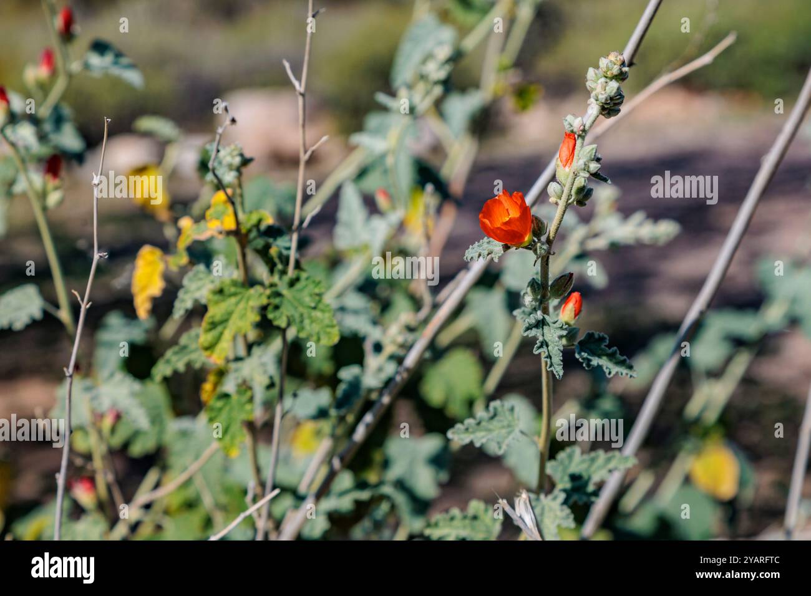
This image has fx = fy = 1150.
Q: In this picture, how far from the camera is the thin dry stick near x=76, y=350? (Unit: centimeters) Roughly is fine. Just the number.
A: 62
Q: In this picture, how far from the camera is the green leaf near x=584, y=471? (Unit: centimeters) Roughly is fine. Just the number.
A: 67
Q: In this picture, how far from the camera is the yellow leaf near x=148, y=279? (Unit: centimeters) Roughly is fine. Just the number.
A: 73
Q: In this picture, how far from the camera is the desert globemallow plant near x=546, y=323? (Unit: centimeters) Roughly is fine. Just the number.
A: 58
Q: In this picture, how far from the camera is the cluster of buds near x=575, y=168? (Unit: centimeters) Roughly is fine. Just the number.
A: 57
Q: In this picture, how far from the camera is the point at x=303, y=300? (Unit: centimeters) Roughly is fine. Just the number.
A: 64
